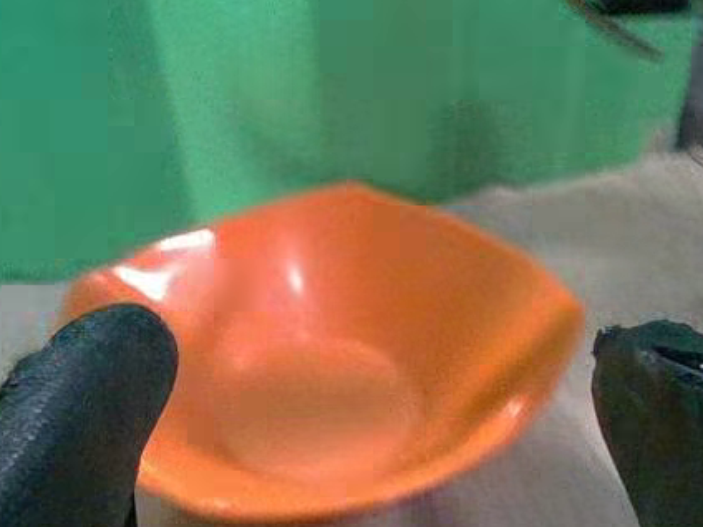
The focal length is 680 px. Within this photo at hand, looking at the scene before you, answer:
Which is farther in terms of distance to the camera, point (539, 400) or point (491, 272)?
point (491, 272)

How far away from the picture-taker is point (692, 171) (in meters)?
0.44

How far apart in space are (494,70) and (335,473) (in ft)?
0.84

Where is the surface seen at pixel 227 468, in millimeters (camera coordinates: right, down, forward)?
(-46, 77, 249)

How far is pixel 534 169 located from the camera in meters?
0.44

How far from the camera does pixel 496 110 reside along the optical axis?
412mm

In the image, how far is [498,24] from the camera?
38.6cm

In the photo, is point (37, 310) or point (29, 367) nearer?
point (29, 367)

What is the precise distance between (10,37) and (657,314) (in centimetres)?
34.1

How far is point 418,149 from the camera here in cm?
41.1

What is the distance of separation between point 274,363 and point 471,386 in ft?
0.32

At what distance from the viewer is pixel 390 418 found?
0.28m

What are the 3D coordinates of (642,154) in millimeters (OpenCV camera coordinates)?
(191, -71, 454)

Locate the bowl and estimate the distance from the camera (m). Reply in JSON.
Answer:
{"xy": [322, 367], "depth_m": 0.308}

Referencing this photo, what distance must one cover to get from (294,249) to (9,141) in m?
0.16

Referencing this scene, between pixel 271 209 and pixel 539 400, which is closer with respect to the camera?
pixel 539 400

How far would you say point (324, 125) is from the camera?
1.275 ft

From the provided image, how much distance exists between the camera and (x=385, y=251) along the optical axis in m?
0.32
